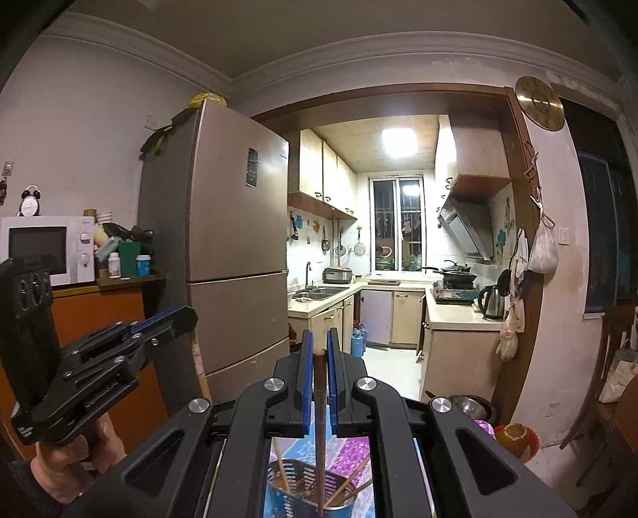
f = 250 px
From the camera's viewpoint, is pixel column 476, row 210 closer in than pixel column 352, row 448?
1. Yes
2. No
2. No

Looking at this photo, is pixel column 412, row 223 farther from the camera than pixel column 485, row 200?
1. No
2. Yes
2. Yes

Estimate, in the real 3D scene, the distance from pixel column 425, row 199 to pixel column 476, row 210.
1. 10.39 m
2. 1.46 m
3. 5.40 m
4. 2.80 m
2. 1.46 m

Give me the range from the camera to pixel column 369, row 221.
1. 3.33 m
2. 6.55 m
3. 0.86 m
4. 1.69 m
1. 3.33 m

